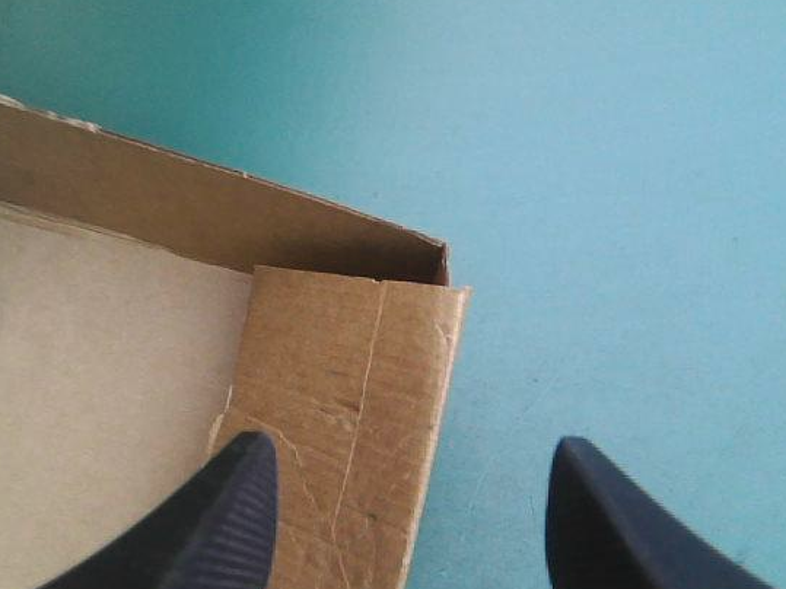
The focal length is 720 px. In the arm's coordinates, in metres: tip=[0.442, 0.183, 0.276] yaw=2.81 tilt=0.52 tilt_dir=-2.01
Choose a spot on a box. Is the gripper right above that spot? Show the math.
Box: pixel (149, 302)
Going straight down, the gripper lands at: (377, 440)
Gap right in the picture ≈ -0.098 m
Gap up in the picture ≈ 0.056 m
Picture right, in the arm's axes = (cos(yaw), sin(yaw)) = (cos(2.81), sin(2.81)) = (-0.946, 0.326)
Picture up, in the arm's axes = (-sin(yaw), cos(yaw)) = (-0.326, -0.946)
Move = gap right × picture right + gap up × picture up = -0.098 × (-0.946, 0.326) + 0.056 × (-0.326, -0.946) = (0.074, -0.085) m
Target = tip + move = (0.442, 0.183) + (0.074, -0.085) = (0.516, 0.098) m
Distance to move = √(0.074² + (-0.085)²) = 0.113 m
Lined up (within 0.02 m)? 0.113 ≥ 0.02, so no
